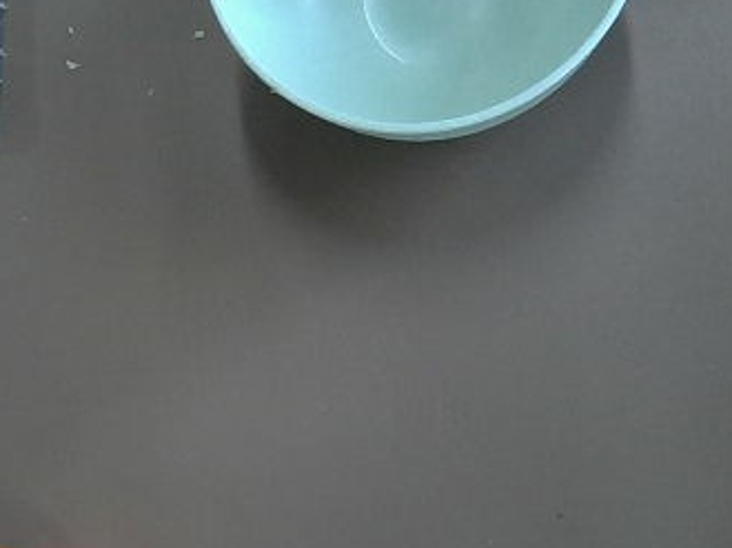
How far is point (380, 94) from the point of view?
1.117 feet

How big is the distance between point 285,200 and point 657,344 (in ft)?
0.452

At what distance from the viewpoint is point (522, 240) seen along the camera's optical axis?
347mm

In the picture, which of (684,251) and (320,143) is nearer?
(684,251)

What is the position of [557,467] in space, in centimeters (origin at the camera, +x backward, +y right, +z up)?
(-33.2, 6.3, -6.4)

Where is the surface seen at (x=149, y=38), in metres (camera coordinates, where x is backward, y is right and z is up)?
(-0.387, -0.079, 0.086)

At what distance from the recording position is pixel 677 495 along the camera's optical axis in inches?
12.74

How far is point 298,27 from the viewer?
0.347m

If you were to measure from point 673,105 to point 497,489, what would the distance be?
0.141 metres

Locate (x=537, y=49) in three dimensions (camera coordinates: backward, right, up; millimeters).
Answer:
(-338, 56, 73)

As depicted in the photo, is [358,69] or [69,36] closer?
[358,69]

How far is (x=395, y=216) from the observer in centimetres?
35.7

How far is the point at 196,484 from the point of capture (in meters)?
0.356

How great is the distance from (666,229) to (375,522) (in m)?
0.138

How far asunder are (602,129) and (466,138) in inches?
1.81

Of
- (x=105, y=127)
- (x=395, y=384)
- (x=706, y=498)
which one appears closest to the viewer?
(x=706, y=498)

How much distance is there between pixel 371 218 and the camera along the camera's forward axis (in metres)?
0.359

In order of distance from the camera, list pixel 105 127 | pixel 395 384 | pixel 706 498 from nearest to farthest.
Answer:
1. pixel 706 498
2. pixel 395 384
3. pixel 105 127

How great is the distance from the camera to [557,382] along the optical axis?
33.7cm

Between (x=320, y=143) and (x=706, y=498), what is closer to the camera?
(x=706, y=498)

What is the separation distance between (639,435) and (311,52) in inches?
6.52

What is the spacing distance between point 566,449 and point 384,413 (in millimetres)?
62

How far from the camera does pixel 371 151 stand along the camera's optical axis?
363mm
